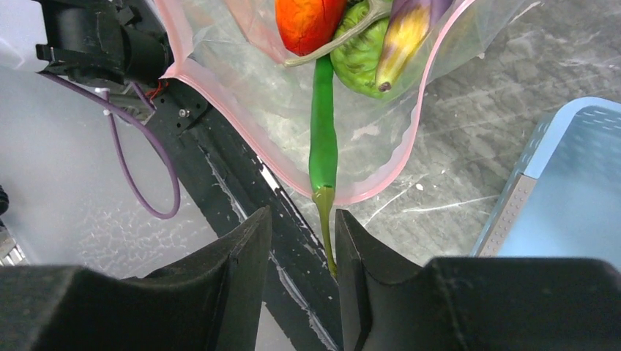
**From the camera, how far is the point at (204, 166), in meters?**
~0.416 m

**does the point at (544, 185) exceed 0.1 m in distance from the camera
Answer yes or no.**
yes

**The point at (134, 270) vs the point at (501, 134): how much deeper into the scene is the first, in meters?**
~0.178 m

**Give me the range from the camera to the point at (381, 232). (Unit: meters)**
~0.361 m

